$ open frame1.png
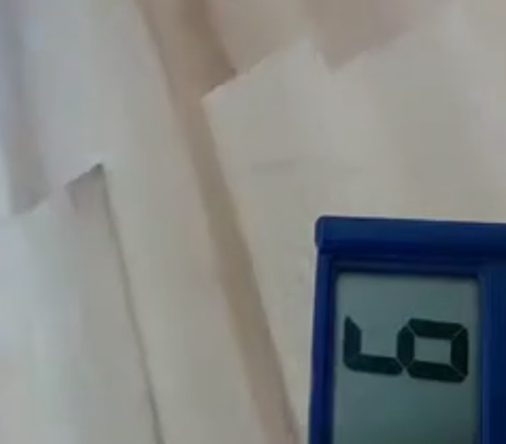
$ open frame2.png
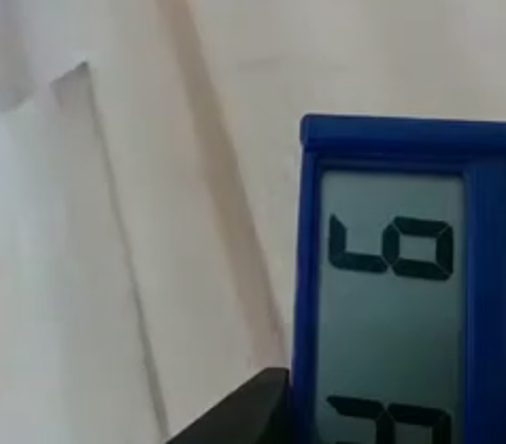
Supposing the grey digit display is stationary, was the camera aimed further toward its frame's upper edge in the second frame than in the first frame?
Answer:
no
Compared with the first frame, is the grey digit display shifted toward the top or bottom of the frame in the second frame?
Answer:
top
